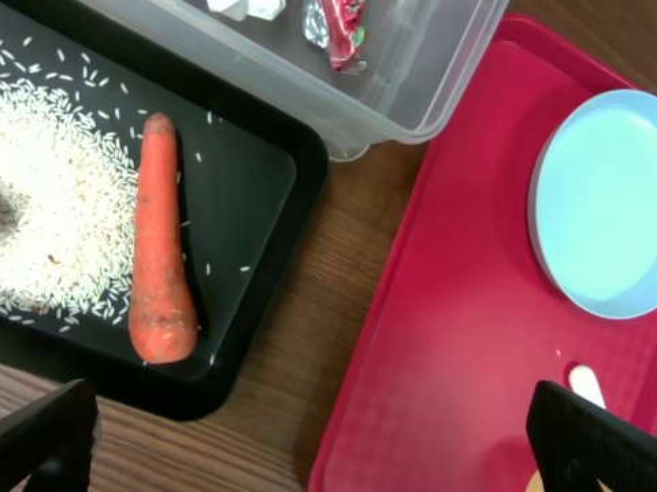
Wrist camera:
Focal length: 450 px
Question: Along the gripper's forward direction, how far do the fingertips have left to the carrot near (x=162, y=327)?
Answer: 13 centimetres.

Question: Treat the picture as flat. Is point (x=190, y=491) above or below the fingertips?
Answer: Below.

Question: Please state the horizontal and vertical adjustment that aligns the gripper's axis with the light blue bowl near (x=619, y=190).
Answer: 26 centimetres right and 5 centimetres down.

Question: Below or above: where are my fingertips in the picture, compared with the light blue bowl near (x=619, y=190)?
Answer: Below.

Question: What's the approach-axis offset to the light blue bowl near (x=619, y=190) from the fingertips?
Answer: 29 centimetres.

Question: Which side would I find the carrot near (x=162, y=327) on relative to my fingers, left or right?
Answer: Left.

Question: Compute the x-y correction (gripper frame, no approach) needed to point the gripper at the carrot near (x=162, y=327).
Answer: 9 centimetres left and 8 centimetres down.

